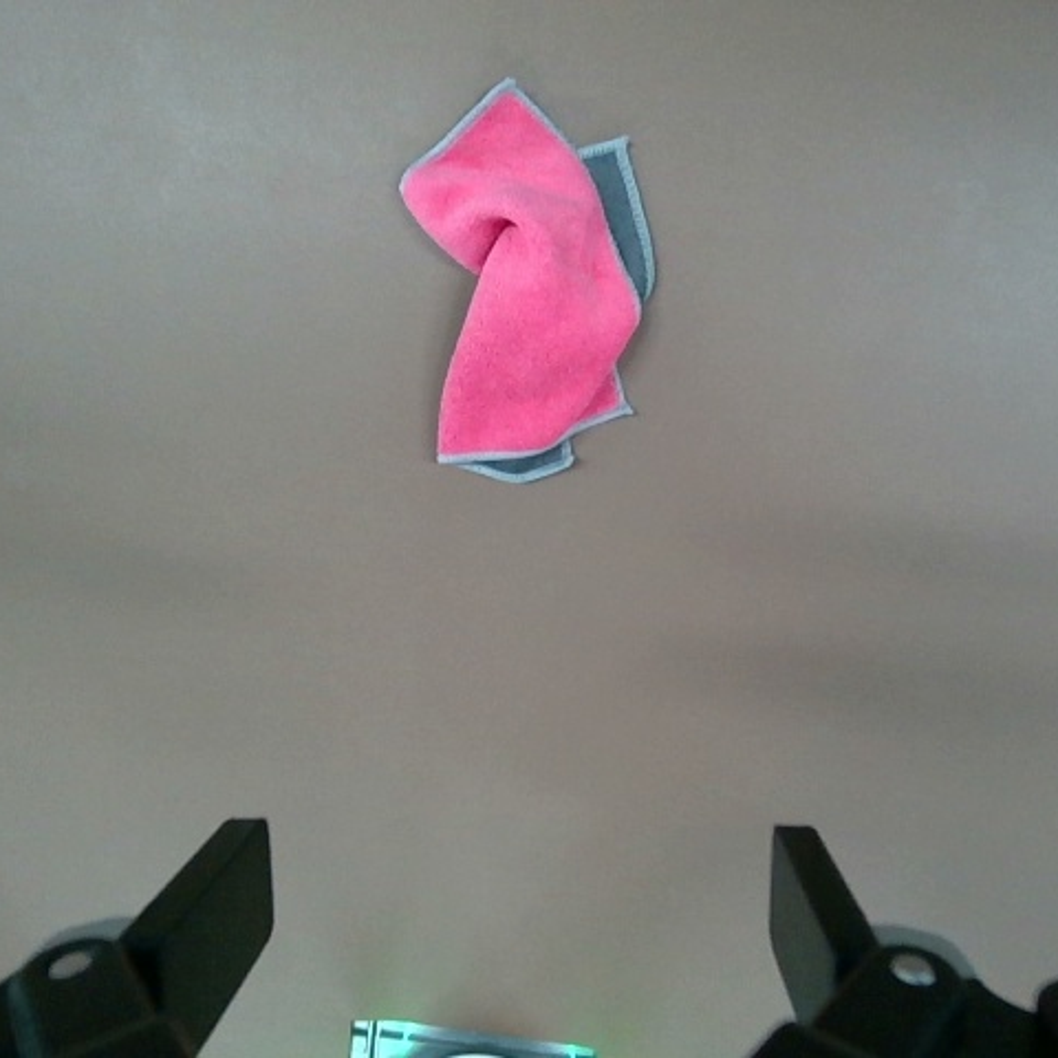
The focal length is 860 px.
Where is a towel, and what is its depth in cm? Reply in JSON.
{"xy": [538, 214], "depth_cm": 48.3}
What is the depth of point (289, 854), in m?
0.632
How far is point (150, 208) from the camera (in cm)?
51.5
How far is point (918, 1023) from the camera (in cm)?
9.4
